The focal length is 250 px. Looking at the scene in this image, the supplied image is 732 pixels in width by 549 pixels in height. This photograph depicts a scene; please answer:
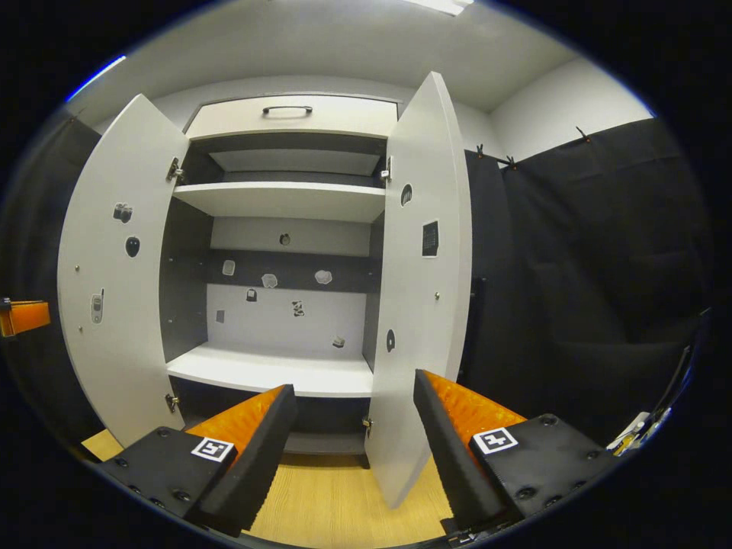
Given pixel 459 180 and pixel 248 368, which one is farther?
pixel 248 368

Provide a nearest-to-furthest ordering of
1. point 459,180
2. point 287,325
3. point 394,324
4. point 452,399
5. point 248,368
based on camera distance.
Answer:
point 452,399 < point 459,180 < point 394,324 < point 248,368 < point 287,325

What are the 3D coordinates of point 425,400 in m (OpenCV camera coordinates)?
(0.034, 0.079, 0.116)

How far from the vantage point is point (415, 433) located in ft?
0.75

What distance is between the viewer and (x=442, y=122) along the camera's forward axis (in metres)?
0.21

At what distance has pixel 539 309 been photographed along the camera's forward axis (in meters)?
0.83

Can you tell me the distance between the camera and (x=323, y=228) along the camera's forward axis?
2.344 ft

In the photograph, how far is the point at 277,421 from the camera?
9.6cm

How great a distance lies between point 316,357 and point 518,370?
87.5 cm

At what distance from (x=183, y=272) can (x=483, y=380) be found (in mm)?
1182

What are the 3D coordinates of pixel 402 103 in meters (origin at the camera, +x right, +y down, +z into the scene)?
(0.104, -0.498, 0.476)

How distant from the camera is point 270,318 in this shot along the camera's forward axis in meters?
0.68

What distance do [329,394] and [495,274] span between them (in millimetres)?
838

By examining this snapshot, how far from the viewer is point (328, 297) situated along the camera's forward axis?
71.5 cm

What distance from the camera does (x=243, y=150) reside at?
498 mm

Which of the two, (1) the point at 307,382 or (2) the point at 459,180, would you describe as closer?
(2) the point at 459,180

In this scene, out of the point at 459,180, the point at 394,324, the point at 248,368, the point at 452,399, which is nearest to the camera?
the point at 452,399

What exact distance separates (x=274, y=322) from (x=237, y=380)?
11.30 inches

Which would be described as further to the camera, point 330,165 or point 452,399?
point 330,165

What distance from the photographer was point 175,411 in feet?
1.15

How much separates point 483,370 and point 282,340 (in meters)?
0.82

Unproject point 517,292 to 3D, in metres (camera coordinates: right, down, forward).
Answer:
(0.679, 0.085, 0.941)

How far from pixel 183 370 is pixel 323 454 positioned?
0.41 m
